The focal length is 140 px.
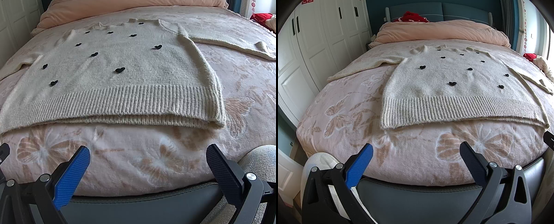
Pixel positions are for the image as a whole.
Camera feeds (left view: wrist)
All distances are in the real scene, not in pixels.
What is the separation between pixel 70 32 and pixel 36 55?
0.576 ft

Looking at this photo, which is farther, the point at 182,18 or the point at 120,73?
the point at 182,18

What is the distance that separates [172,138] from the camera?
7.02 inches

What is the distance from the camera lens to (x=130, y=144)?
17.8cm

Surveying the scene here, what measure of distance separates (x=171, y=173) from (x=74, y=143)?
131mm

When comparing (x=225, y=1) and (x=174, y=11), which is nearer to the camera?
(x=174, y=11)

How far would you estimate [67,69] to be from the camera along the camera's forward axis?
0.301 meters

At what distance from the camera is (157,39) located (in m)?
0.362

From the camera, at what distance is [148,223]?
12.8 cm

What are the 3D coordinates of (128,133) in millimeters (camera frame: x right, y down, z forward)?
(-12, 28, 186)

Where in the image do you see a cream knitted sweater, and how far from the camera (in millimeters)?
(110,81), 246 millimeters

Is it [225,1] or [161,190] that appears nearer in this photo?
[161,190]

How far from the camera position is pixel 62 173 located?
0.073m

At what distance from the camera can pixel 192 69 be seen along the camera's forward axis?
0.818ft

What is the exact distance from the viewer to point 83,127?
19.6 cm

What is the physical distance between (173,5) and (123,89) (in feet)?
3.555

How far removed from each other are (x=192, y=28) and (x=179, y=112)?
1.474ft

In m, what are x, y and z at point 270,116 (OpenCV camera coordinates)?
(0.235, 0.011, 0.177)
